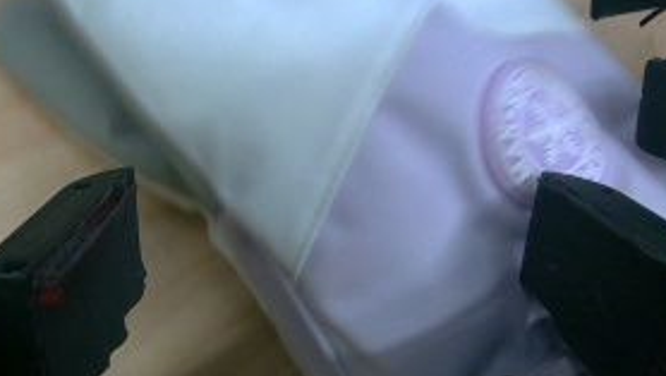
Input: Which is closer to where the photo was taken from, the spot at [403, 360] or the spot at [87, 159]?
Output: the spot at [403, 360]
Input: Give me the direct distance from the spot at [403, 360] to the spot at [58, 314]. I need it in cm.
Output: approx. 5.3 centimeters
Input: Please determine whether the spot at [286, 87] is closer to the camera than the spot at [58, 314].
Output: no
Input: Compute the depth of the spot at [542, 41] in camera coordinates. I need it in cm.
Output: approx. 11.2 centimeters
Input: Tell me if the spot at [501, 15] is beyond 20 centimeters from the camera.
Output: no
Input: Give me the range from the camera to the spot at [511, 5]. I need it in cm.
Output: approx. 11.4 centimeters
